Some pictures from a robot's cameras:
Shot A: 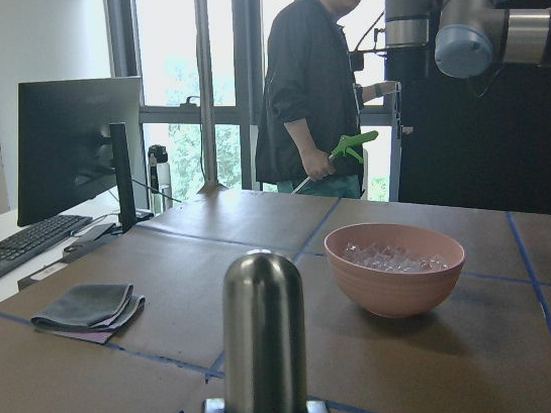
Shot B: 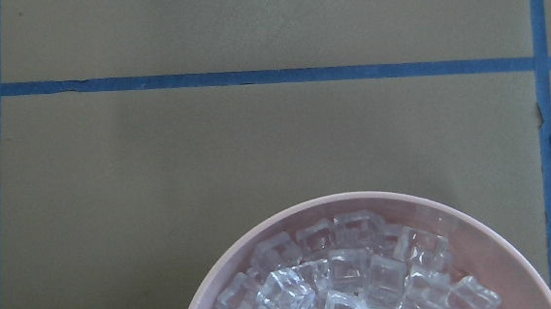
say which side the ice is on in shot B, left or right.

right

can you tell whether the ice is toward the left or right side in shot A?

right

